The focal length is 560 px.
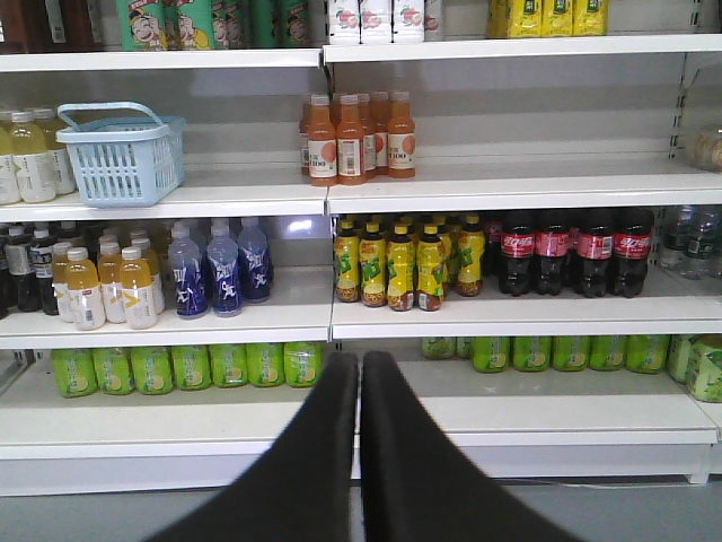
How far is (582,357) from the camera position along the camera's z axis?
1.482m

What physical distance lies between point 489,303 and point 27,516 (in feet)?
3.864

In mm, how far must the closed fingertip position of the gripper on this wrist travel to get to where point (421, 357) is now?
1486

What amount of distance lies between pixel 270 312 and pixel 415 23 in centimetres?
71.2

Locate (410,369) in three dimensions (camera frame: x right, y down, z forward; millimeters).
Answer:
(139, 310, 1518)

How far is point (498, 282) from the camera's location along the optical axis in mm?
1451

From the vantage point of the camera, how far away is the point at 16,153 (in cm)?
113.9

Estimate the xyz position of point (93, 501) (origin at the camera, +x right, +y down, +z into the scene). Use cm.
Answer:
(-62.7, 58.2, 133.5)

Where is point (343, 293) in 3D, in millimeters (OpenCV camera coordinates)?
(-37, 91, 1354)

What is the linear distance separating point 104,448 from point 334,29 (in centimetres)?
105.9

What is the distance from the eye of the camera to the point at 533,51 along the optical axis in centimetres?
105.3

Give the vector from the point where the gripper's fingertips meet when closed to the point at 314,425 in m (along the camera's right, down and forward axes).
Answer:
(-0.007, -0.004, -0.035)

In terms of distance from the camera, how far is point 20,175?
1151 millimetres

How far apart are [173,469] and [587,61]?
4.609ft

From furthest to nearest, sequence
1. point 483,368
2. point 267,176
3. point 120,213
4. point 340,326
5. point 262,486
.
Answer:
1. point 483,368
2. point 267,176
3. point 340,326
4. point 120,213
5. point 262,486

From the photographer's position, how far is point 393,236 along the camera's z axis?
4.200ft

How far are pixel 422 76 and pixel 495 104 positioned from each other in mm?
200

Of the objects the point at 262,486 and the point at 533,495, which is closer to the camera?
the point at 262,486

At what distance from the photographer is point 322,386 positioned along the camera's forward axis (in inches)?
4.01

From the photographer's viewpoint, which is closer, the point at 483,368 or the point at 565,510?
the point at 565,510

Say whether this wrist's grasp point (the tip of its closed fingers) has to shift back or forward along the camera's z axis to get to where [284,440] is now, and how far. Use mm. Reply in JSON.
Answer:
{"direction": "back", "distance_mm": 40}

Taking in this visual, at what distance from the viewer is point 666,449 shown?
1305mm

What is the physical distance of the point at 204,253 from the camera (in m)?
1.306

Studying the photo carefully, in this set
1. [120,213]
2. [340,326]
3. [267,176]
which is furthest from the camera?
[267,176]

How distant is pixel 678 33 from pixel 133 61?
1.252 meters

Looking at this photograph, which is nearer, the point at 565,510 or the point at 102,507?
the point at 565,510

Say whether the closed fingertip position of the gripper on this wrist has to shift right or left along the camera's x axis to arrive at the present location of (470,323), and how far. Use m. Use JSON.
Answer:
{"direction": "right", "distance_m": 0.250}
